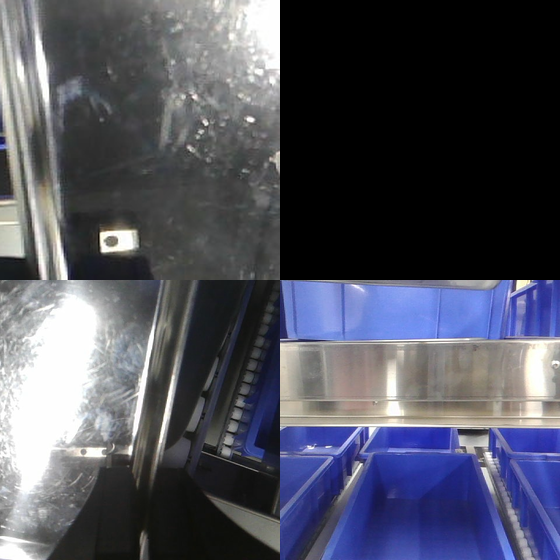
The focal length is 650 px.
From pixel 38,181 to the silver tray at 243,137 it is 0.053 m.
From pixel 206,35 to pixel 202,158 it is 0.027 m.
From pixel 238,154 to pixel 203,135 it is 0.011 m.
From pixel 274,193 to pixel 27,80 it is 0.067 m.
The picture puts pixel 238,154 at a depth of 0.152 m.
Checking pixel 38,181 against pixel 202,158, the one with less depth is pixel 38,181.
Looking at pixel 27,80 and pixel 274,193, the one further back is pixel 274,193.
